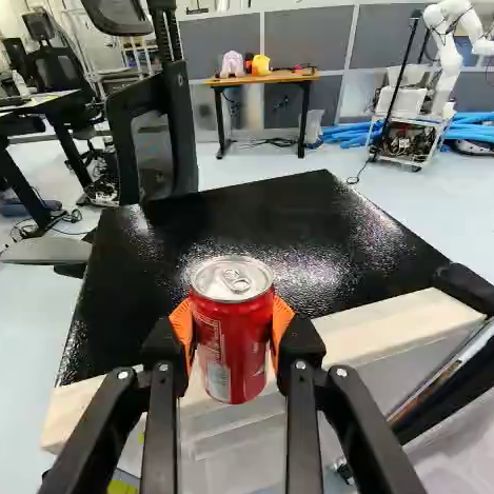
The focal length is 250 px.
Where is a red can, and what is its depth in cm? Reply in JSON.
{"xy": [233, 287], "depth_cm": 15.8}
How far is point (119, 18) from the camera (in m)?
0.49
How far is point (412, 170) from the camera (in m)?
2.28
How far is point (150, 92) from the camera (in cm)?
53.5
